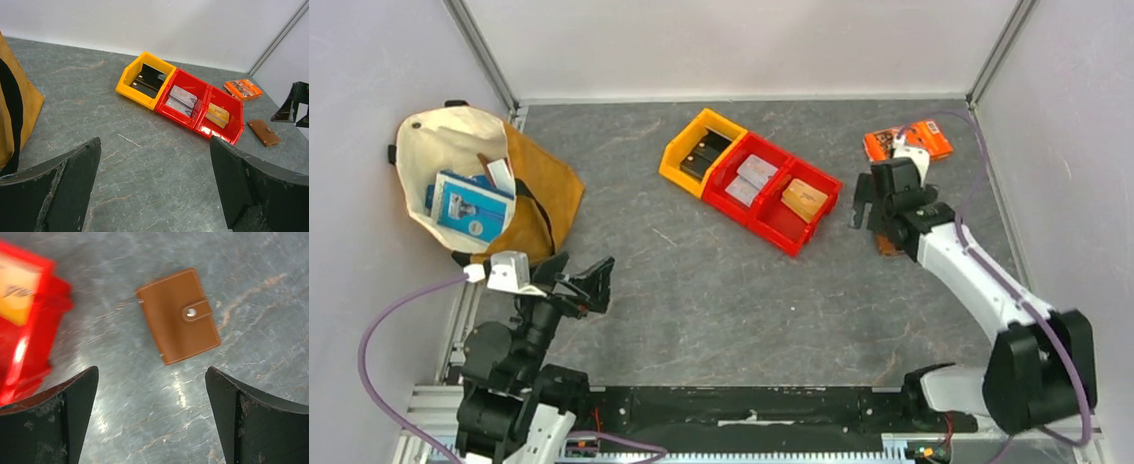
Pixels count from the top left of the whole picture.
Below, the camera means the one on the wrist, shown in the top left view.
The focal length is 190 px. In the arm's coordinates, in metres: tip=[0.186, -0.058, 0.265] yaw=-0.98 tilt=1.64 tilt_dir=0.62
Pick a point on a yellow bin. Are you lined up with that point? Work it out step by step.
Yellow bin: at (126, 79)
Going straight down, the gripper lands at: (108, 227)
Error right in the picture ~ -0.020 m, ignoring height (the point only appears right of the landing spot because of the viewpoint)
Error up in the picture ~ 0.366 m
Picture right, in the arm's axes = (cos(yaw), sin(yaw)) = (cos(-0.98), sin(-0.98)) = (0.557, -0.830)
Picture up, in the arm's axes = (-sin(yaw), cos(yaw)) = (0.830, 0.557)
Move = error right * picture right + error up * picture up = -0.020 * (0.557, -0.830) + 0.366 * (0.830, 0.557) = (0.293, 0.220) m
Target = tip + move = (0.186, -0.058) + (0.293, 0.220) = (0.479, 0.162) m
Distance to move = sqrt(0.293**2 + 0.220**2) = 0.366 m
Lined up (within 0.02 m)? 0.366 >= 0.02, so no
